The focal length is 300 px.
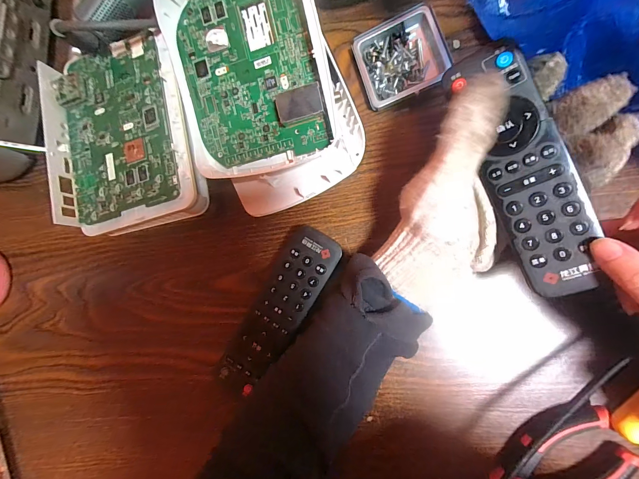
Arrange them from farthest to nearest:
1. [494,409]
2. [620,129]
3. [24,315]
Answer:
[24,315]
[494,409]
[620,129]

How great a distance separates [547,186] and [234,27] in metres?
0.267

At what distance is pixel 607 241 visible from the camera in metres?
0.167

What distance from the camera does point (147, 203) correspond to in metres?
0.251

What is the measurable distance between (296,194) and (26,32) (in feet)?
0.943

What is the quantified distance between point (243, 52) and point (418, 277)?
0.234m

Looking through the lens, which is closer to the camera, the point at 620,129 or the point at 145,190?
the point at 620,129

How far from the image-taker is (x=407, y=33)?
0.855ft

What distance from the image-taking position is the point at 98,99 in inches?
10.51

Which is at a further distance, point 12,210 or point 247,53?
point 12,210

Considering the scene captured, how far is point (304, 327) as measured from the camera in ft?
0.804

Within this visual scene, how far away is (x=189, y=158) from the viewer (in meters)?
0.259

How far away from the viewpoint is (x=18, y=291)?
32.8 cm

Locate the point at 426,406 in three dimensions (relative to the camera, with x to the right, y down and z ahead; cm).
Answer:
(8.9, 13.8, 24.8)

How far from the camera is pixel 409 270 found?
0.668 feet

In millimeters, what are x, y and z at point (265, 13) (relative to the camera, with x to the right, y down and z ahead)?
(-46, -194, 257)

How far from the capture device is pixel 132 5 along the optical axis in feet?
0.892

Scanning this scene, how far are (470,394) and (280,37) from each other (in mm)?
333

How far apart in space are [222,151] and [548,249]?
0.844ft

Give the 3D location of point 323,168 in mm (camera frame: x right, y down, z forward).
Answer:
(4, -63, 266)

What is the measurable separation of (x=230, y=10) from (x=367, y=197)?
0.196 metres

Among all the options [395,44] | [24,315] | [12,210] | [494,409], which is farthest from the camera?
[24,315]

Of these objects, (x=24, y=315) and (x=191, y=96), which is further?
(x=24, y=315)
